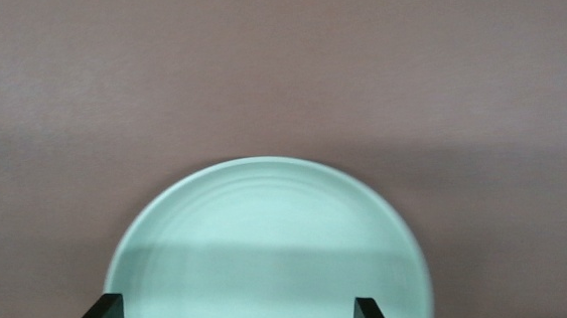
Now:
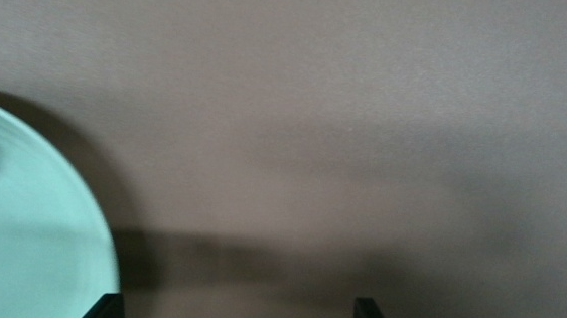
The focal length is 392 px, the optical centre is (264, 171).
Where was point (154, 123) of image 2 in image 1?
[442, 178]
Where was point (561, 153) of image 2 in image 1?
out of view
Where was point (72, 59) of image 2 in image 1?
[378, 131]
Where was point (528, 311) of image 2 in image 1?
out of view
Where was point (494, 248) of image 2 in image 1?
out of view
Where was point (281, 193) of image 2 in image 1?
[544, 231]
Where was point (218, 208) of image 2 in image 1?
[491, 247]
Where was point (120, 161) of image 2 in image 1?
[414, 211]
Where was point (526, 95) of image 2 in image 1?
out of view
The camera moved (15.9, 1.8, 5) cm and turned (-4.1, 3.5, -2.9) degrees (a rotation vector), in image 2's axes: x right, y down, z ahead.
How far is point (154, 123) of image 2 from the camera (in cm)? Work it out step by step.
Same point in image 1: (442, 178)
Lens distortion: small
Without the rotation = (442, 178) rotated by (4.1, -3.5, 2.9) degrees = (414, 158)
Parallax in x = 414 - 154 = 260 px
Pixels from centre = 414 - 264 = 150 px
Depth = (focal length × move right - pixels from centre × move ahead) / parallax = (392 × 15.9 - 150 × 5) / 260 = (6232.8 - 750) / 260 = 5482.8 / 260 = 21.1 cm
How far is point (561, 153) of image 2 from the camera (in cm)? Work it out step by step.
Same point in image 1: out of view, so can't triangulate
Depth by eye ≈ 22.9 cm
